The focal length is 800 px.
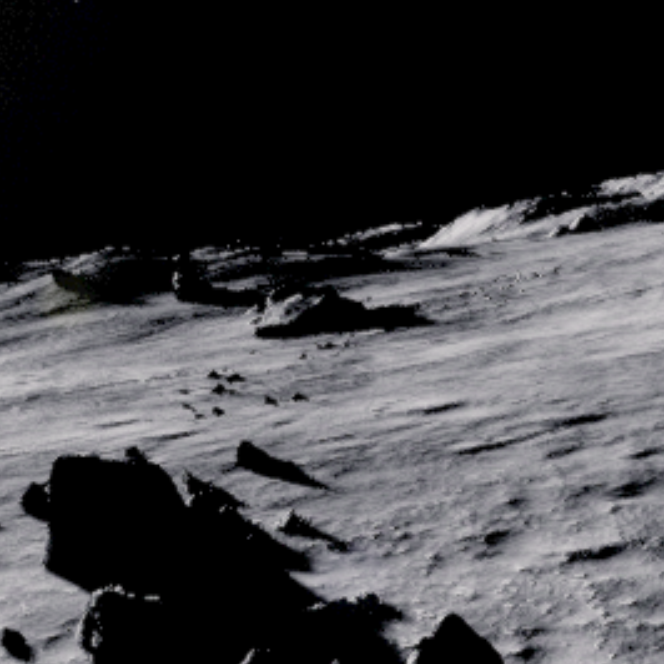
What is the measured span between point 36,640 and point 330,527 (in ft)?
13.1

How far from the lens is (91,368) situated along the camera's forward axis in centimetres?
3582

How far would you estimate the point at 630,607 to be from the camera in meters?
6.92

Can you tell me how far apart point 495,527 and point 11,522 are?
6.97m

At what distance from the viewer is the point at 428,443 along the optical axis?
13.8 metres

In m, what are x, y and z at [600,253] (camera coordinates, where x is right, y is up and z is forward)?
(19.72, 5.44, 67.06)

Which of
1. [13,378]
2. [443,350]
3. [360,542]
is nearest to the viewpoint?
[360,542]

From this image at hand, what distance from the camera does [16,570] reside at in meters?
9.00

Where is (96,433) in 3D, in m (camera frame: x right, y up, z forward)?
(-5.68, -2.46, 18.24)

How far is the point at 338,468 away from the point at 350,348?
62.5 ft

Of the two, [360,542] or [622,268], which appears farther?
[622,268]

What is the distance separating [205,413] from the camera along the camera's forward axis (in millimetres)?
19323

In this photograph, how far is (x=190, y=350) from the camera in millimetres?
39967

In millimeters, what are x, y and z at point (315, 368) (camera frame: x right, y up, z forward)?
(-691, -1283, 25747)

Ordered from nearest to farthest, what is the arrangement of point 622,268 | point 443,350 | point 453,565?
1. point 453,565
2. point 443,350
3. point 622,268

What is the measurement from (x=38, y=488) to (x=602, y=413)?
9.66m

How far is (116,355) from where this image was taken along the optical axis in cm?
4207

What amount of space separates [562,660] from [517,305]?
3302cm

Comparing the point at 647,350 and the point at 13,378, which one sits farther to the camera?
the point at 13,378

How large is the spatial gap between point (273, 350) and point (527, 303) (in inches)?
464

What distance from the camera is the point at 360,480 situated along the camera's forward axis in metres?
11.9

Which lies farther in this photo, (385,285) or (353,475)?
(385,285)

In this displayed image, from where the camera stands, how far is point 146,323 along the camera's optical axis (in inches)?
2421
